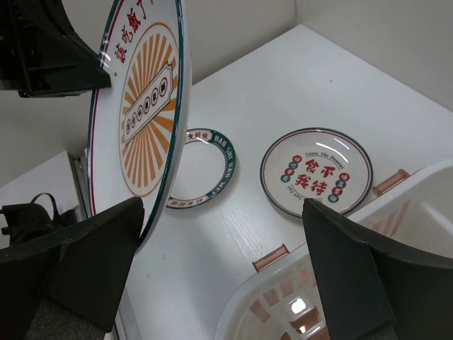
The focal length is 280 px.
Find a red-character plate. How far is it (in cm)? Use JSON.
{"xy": [316, 172], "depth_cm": 52.7}
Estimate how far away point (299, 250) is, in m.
0.300
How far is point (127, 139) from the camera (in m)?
0.226
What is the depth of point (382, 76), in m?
0.620
